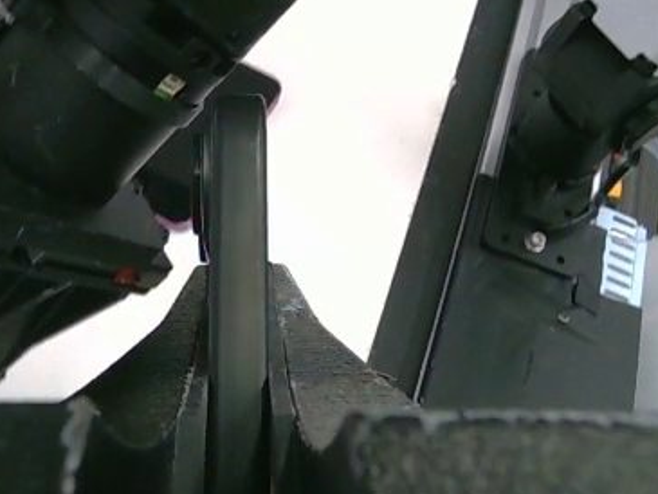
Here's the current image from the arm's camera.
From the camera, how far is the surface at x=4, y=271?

~20.0 centimetres

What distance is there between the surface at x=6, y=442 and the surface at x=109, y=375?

~5.6 centimetres

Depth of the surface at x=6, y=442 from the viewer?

~3.2 centimetres

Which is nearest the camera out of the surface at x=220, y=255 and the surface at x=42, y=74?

the surface at x=220, y=255

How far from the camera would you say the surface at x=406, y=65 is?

~57.1 centimetres

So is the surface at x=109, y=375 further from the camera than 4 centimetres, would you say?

yes

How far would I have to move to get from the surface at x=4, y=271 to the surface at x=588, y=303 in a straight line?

~40.4 centimetres

